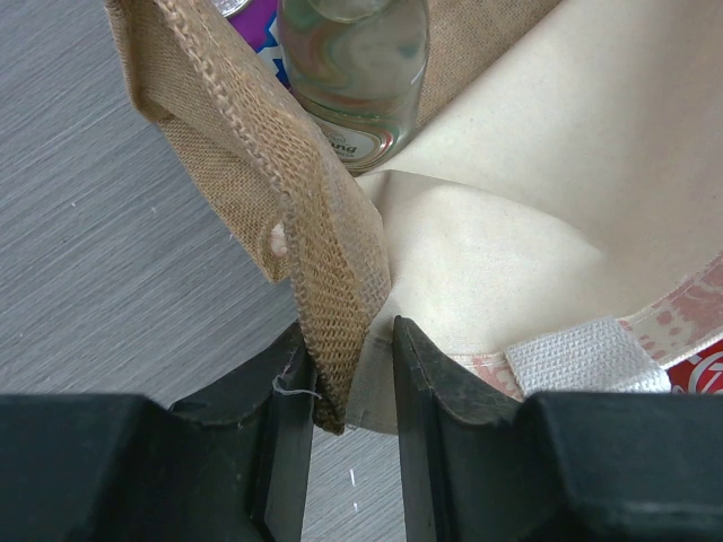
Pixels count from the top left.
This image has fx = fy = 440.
Which one is more in the foreground, the bottle located at (356, 68) or the surface at (89, 302)?

bottle located at (356, 68)

Length of the straight line joining the surface at (282, 402) and the bottle located at (356, 68) (inches)? Just the number.

5.1

Estimate depth: the surface at (613, 95). Report lengths in inches. Just the number.

8.8

Guess how far the surface at (462, 94) is from the lens. Report lengths in inches. Just the number.

9.7

